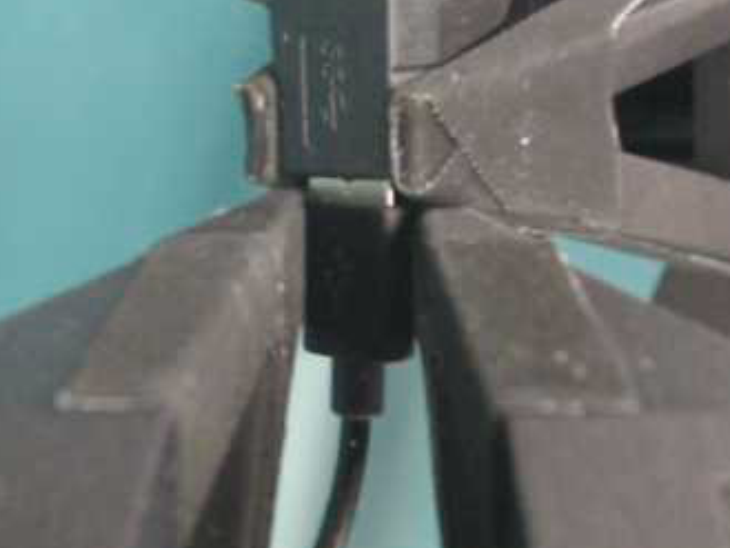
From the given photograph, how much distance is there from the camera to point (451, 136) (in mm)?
194

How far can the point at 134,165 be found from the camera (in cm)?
41.1

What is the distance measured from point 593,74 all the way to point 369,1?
6.1cm

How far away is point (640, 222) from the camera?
0.711ft

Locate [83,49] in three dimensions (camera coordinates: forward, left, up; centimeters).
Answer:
(36.7, 7.2, 5.7)

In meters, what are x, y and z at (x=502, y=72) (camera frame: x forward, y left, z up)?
(0.199, -0.019, 0.028)

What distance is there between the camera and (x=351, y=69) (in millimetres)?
158

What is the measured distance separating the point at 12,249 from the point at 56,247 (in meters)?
0.019

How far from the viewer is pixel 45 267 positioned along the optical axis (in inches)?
15.50

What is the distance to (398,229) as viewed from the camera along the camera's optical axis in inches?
6.35

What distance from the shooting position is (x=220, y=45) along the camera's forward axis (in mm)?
423

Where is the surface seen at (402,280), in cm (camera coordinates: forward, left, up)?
(16.3, -0.4, -0.1)

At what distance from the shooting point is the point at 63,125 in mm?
374

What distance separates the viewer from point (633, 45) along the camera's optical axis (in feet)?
0.699
